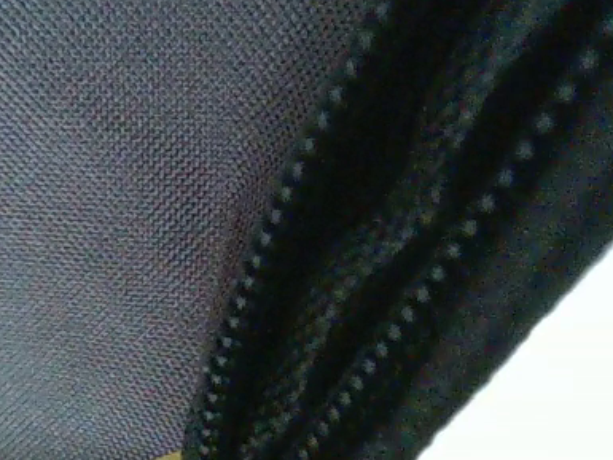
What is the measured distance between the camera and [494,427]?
13.4cm

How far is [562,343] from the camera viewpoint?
121 millimetres

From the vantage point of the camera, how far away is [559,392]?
0.125 metres

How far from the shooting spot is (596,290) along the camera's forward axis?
11.5 centimetres

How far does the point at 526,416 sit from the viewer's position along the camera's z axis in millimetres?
130

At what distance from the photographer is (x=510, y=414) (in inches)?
5.17
